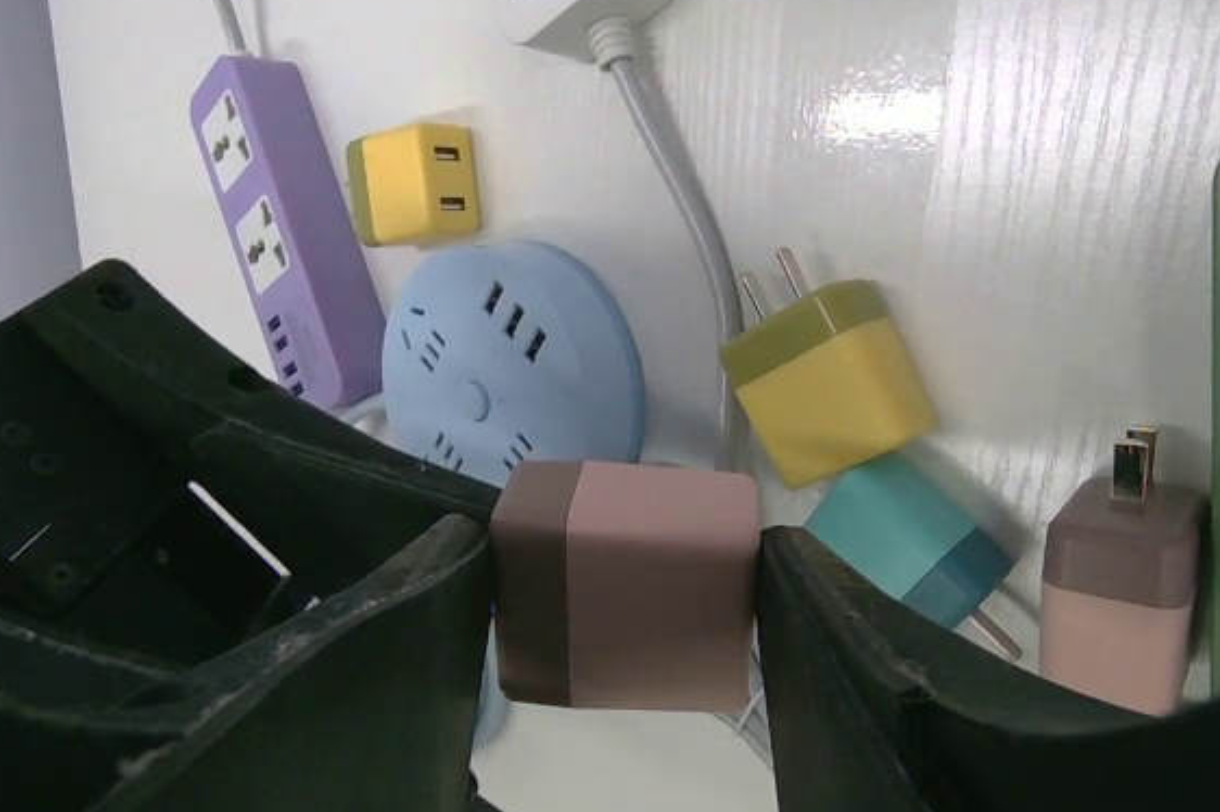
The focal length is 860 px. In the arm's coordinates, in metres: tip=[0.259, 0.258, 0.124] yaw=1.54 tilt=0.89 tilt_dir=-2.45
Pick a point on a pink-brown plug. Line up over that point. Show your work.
Pink-brown plug: pixel (624, 615)
Spot straight below the gripper: (624, 536)
Error right in the picture ≈ 0.008 m
Error up in the picture ≈ -0.009 m
Picture right, in the arm's axes = (cos(yaw), sin(yaw)) = (cos(1.54), sin(1.54)) = (0.031, 1.000)
Picture up, in the arm's axes = (-sin(yaw), cos(yaw)) = (-1.000, 0.031)
Move = error right * picture right + error up * picture up = 0.008 * (0.031, 1.000) + (-0.009) * (-1.000, 0.031) = (0.009, 0.008) m
New position = tip + move = (0.259, 0.258) + (0.009, 0.008) = (0.268, 0.266) m
Distance to move = sqrt(0.009^2 + 0.008^2) = 0.012 m
Already lined up (within 0.02 m)? 0.012 < 0.02, so yes
